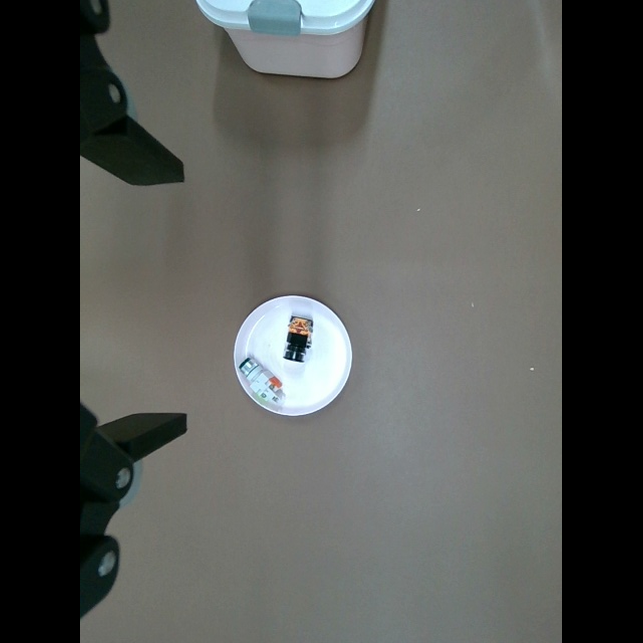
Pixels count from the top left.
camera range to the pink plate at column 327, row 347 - 611 mm.
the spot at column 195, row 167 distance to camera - 642 mm.
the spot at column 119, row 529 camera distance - 647 mm.
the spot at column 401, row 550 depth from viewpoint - 596 mm.
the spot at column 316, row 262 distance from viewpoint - 618 mm.
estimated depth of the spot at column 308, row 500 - 613 mm.
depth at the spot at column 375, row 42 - 613 mm.
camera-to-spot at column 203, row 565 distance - 630 mm.
